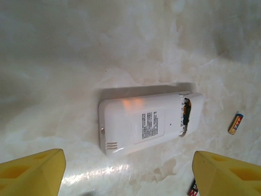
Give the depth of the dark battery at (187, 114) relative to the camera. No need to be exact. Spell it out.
Eight inches
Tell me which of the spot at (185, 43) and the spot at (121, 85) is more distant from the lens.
The spot at (185, 43)
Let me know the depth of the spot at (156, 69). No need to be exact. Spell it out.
Seven inches
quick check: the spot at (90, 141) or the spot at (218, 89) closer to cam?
The spot at (90, 141)
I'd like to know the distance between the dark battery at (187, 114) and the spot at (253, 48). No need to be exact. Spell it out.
Nine inches
